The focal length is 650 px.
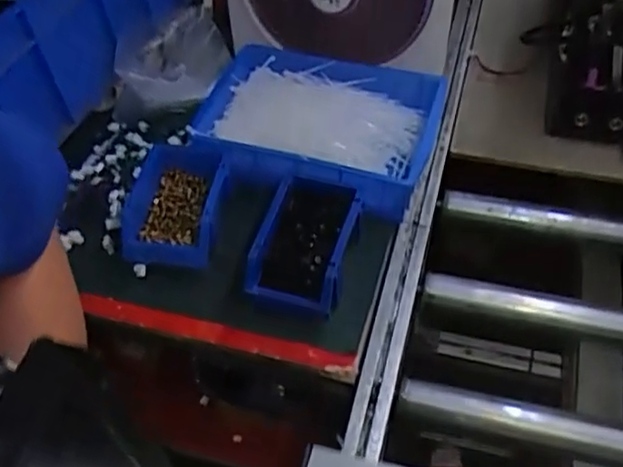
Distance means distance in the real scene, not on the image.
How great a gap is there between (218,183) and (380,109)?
25.6 centimetres

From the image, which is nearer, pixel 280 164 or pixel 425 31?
pixel 280 164

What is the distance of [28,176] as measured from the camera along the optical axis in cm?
36.2

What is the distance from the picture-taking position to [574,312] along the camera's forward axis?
77.9 cm

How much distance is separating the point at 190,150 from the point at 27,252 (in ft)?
1.489

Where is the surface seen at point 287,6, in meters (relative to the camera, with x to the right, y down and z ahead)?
(-0.035, -0.328, 0.937)

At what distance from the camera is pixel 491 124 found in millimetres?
1022

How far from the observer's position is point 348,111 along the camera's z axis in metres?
0.859

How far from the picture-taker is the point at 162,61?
972 mm

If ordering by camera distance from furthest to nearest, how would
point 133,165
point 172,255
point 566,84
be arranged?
point 566,84, point 133,165, point 172,255

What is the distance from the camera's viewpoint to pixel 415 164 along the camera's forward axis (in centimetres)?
84.1

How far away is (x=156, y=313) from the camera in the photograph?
0.739 metres

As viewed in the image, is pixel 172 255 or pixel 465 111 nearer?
pixel 172 255

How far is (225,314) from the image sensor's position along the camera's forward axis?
2.399 feet

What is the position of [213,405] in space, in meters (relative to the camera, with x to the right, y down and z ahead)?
(-0.156, 0.274, 1.031)

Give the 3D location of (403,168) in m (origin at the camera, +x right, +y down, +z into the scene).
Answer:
(0.120, -0.085, 0.842)

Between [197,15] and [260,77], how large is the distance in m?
0.168

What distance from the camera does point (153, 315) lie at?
739mm

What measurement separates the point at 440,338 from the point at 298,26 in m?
0.535

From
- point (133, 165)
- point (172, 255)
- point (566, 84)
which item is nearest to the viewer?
point (172, 255)

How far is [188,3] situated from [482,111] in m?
0.496

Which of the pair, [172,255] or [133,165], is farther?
[133,165]

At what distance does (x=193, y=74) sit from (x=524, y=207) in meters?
0.505
